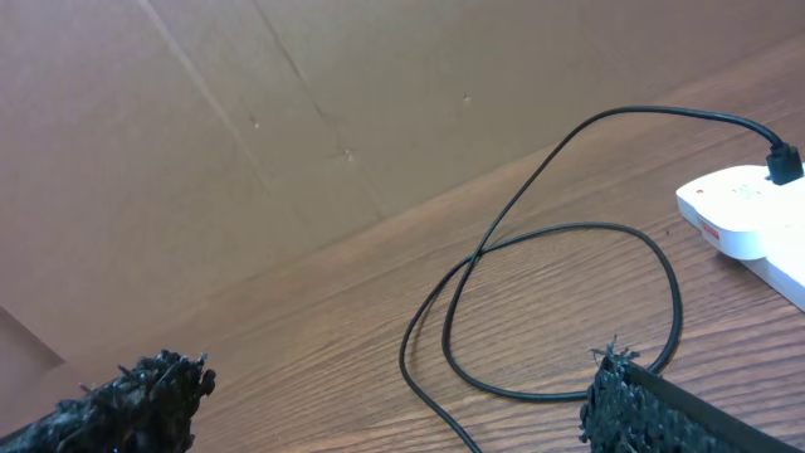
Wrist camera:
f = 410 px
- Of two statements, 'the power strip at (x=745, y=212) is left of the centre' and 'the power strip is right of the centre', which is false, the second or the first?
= the first
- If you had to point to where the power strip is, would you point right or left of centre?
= right
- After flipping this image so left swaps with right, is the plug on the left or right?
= left
